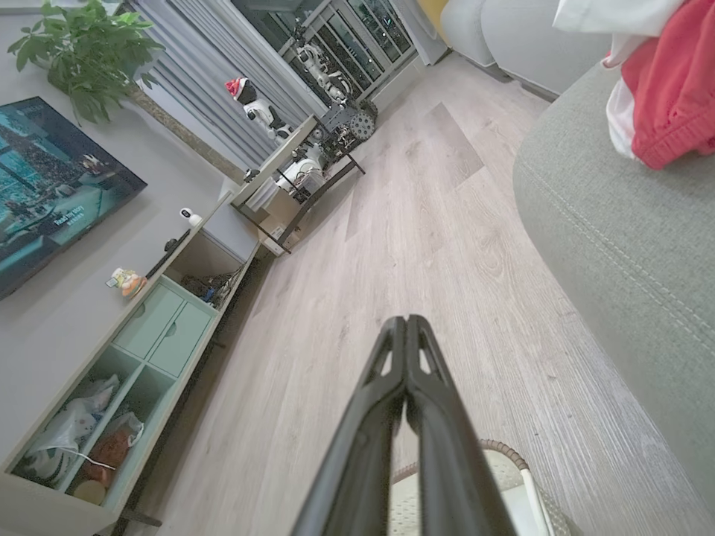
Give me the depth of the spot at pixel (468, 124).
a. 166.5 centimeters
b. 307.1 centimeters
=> a
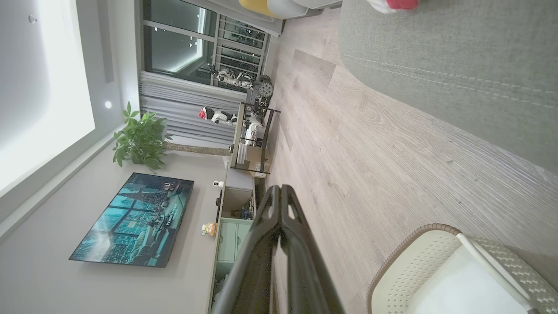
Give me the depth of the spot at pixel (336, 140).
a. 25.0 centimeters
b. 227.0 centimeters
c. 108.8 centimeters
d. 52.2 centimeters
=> c
